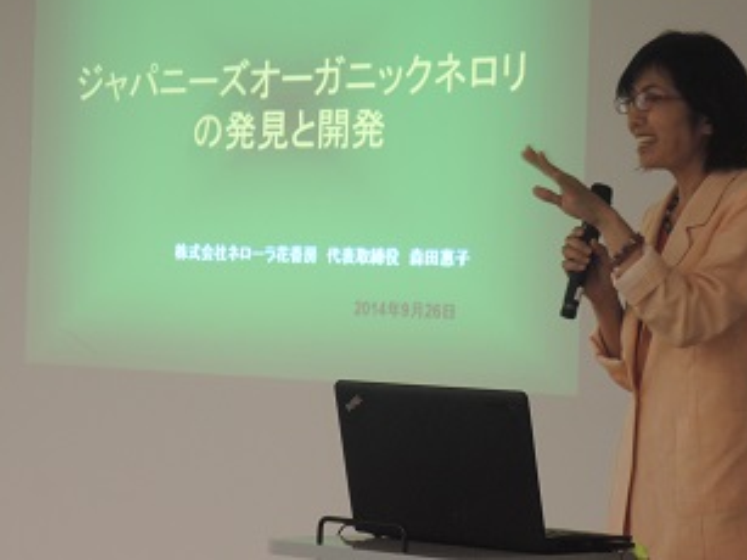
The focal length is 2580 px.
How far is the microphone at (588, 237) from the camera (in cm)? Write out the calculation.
Edge pixels: (604, 183), (568, 319)
Actual size across the line of sight ≈ 22.8 cm
Apparent size = sqrt((604 - 568)^2 + (319 - 183)^2) = 141 px
Distance from the camera = focal length * actual size / apparent size = 2580 * 22.8 / 141 = 417.2 cm
